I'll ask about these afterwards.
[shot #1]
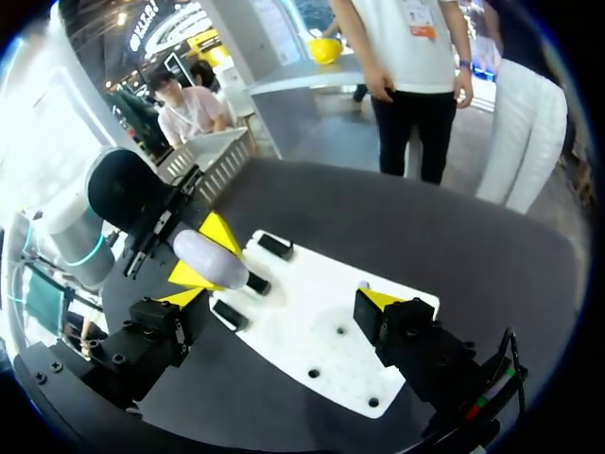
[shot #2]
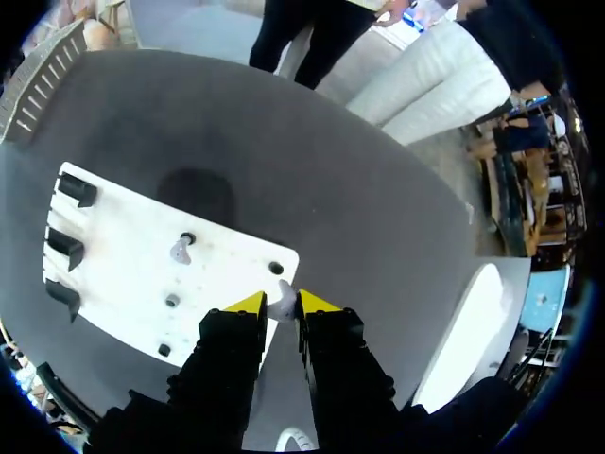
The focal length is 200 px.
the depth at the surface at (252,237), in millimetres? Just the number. 170
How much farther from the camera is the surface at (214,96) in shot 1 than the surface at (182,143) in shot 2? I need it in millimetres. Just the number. 938
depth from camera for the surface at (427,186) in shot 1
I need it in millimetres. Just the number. 272
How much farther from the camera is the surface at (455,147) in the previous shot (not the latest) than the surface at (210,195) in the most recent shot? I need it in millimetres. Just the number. 968
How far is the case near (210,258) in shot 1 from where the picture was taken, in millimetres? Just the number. 115
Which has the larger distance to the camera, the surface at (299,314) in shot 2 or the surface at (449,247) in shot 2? surface at (449,247) in shot 2
